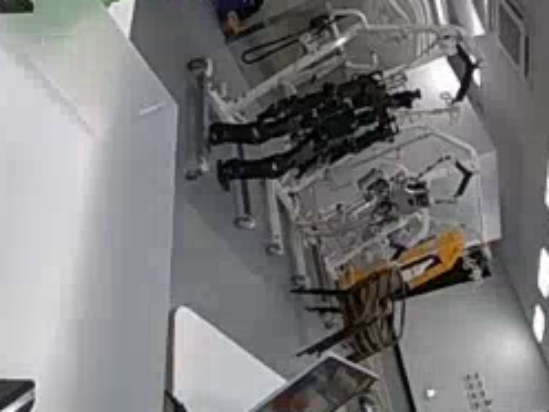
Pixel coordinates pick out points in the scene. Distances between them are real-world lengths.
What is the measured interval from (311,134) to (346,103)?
310 mm

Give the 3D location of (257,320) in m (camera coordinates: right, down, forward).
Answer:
(-0.110, 0.745, 3.167)

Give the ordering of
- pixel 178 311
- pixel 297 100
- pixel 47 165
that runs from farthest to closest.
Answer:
pixel 297 100
pixel 178 311
pixel 47 165

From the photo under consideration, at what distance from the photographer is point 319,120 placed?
2.772m

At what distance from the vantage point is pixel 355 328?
371.0 cm

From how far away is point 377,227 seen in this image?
4828mm

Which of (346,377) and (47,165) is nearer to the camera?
(47,165)

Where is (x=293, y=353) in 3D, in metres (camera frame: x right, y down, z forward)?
(0.139, 1.099, 3.617)

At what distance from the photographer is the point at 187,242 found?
8.489ft

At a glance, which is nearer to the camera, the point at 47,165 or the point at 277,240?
the point at 47,165

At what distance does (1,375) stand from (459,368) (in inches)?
313.95

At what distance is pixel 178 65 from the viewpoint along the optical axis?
9.816 feet

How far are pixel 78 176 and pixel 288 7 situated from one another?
13.642 ft

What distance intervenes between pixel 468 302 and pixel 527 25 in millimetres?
4594

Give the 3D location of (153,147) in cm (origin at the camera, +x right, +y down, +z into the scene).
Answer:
(-10.9, -5.3, 43.2)

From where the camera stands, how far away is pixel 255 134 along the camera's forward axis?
2.868 meters

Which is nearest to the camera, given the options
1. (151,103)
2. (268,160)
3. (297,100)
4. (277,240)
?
(151,103)

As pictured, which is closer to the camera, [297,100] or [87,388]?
[87,388]

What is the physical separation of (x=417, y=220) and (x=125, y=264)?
179.92 inches

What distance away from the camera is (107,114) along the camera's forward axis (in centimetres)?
45.1

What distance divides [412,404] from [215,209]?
582.0cm

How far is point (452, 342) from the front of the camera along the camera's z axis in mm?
7489

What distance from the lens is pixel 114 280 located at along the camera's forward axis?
371mm
